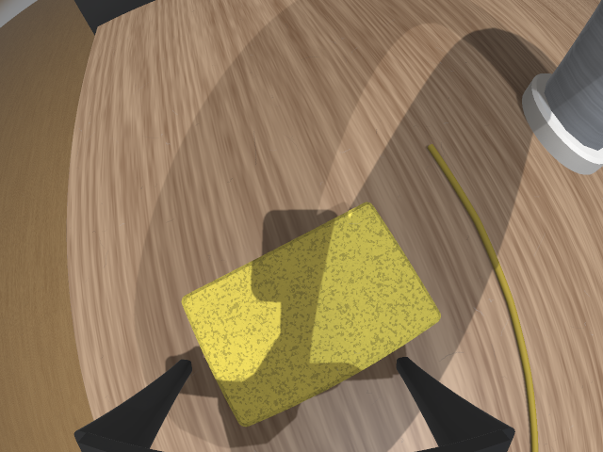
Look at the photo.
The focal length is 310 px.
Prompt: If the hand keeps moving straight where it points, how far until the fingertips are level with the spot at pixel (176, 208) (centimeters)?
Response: 5.3 cm

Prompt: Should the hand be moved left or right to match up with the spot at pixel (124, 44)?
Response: left

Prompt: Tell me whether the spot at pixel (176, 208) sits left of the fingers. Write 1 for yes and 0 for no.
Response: 1

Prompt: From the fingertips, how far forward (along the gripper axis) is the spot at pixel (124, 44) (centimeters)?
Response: 13.7 cm

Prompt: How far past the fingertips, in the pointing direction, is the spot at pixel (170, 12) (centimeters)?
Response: 15.4 cm

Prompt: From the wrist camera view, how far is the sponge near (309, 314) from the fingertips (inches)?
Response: 1.1 in

